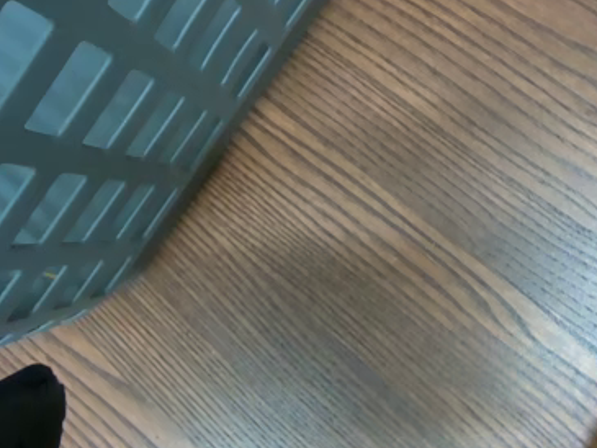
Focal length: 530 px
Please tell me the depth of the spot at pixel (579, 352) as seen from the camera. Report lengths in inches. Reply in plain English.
From where the picture was taken, the spot at pixel (579, 352) is about 9.0 inches away.

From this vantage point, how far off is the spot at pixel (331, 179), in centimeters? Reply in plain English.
From the lens, the spot at pixel (331, 179) is about 26.3 centimeters away.

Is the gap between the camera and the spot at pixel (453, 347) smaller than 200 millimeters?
nope

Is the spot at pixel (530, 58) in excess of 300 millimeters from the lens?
nope

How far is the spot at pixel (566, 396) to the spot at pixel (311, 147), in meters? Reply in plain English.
The segment joining the spot at pixel (566, 396) and the spot at pixel (311, 147) has a length of 0.165 meters.

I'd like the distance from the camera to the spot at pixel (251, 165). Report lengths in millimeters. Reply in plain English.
The distance from the camera to the spot at pixel (251, 165) is 275 millimeters.

